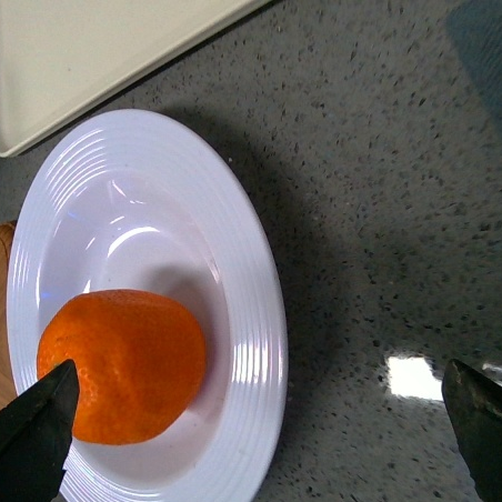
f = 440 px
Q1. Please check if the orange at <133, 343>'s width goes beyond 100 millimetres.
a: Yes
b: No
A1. b

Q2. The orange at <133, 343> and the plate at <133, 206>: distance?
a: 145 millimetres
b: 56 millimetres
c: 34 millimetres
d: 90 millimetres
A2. d

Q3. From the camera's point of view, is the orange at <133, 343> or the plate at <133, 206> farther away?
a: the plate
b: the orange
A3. a

